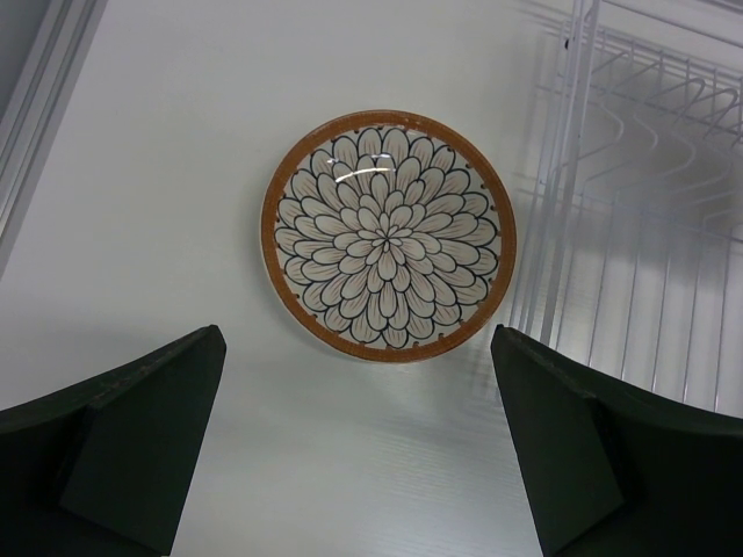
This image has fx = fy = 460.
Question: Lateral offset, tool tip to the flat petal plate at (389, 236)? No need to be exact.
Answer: Estimate: 2 cm right.

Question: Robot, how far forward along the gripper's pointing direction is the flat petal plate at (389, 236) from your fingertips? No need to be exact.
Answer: 19 cm.

